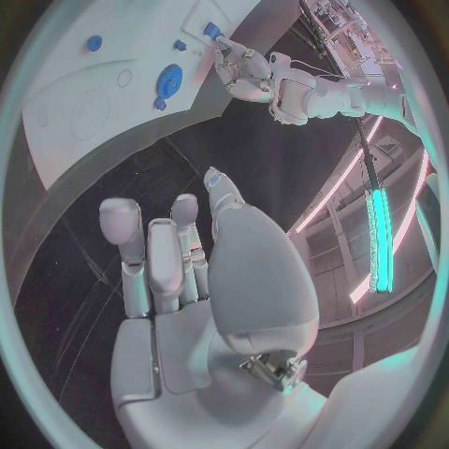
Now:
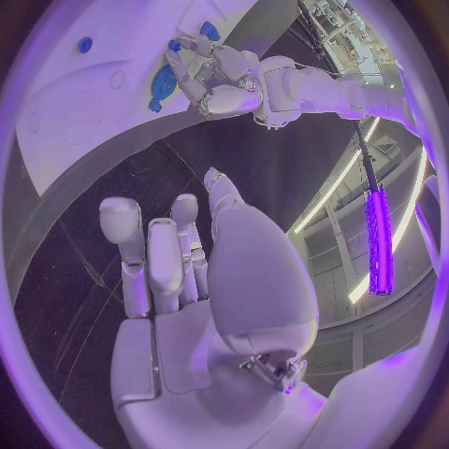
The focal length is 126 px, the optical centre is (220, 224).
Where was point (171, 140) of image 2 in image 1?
[174, 139]
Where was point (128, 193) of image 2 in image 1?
[131, 190]
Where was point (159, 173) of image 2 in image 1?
[162, 171]
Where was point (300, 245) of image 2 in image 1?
[301, 245]
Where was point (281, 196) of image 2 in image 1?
[282, 195]
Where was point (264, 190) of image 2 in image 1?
[265, 189]
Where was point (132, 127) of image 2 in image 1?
[137, 125]
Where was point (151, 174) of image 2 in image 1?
[153, 172]
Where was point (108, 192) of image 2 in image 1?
[112, 189]
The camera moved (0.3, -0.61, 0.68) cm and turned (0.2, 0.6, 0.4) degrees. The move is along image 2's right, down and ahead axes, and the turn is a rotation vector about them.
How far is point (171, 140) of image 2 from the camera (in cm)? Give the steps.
In image 1: (174, 139)
Lens distortion: too large to triangulate
Estimated depth ≈ 79.5 cm
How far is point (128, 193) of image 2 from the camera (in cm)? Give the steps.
In image 1: (131, 190)
Lens distortion: too large to triangulate
Estimated depth ≈ 62.7 cm
